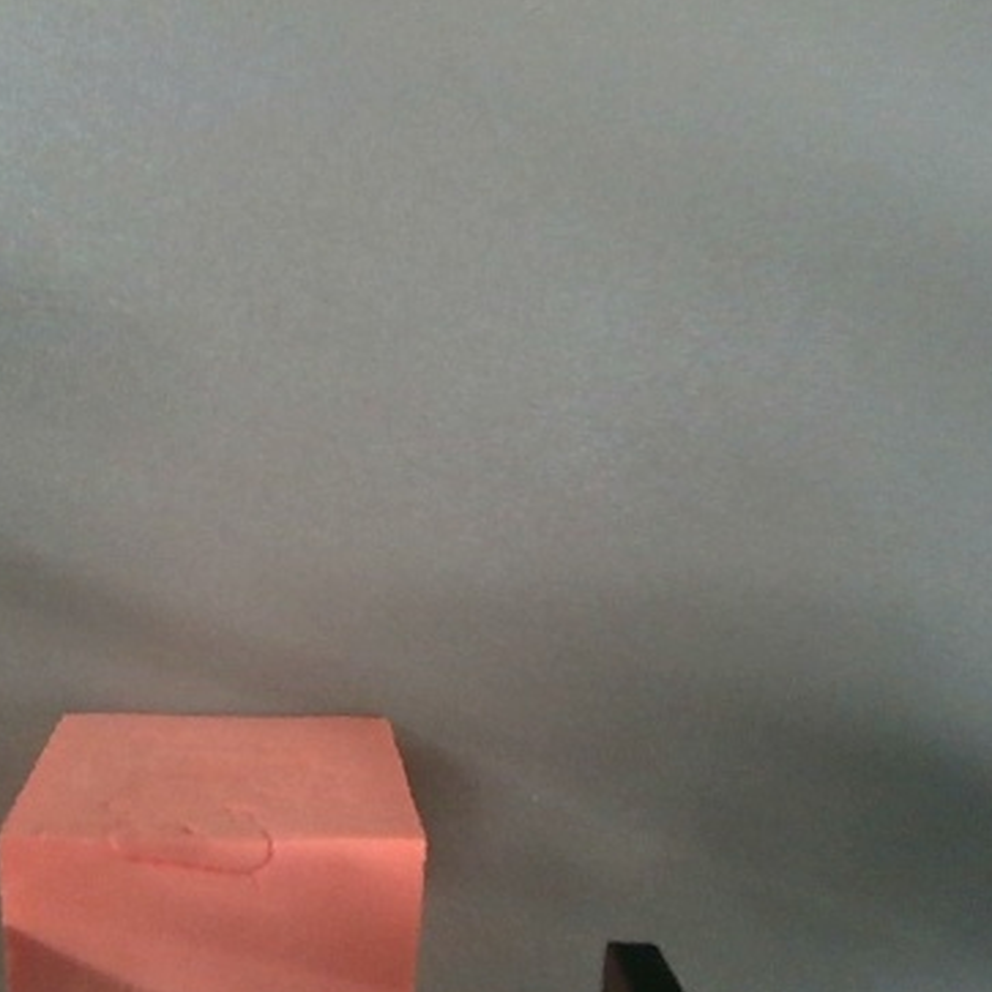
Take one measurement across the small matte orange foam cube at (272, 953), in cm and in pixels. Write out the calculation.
Physical size: about 5.5 cm
Opposite edges: (9, 960), (416, 950)
Size in the image = sqrt((416 - 9)^2 + (960 - 950)^2) = 407 px
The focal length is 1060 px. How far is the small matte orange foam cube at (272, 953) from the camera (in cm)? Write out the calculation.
Distance = focal length * physical size / size in the image = 1060 * 5.5 / 407 = 14.3 cm
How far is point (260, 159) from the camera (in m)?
0.180
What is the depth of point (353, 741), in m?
0.185
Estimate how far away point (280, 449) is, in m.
0.190
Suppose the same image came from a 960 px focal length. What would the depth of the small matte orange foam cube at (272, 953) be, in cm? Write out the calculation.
Distance = focal length * physical size / size in the image = 960 * 5.5 / 407 = 13.0 cm
